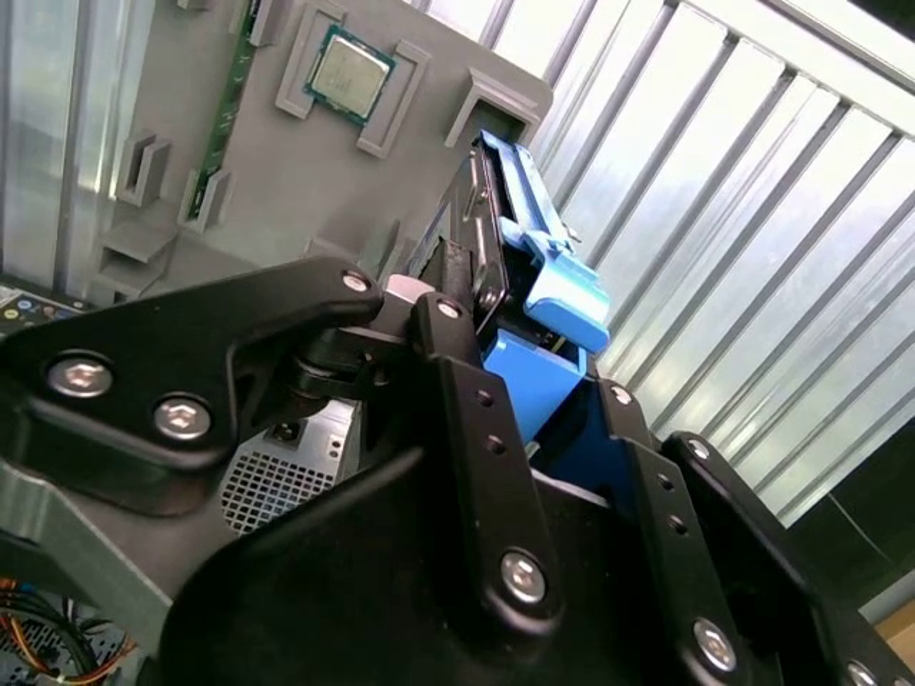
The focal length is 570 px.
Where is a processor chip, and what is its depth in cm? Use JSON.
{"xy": [350, 72], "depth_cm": 29.3}
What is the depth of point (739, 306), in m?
0.39
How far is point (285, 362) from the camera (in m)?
0.10
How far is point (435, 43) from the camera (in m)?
0.30
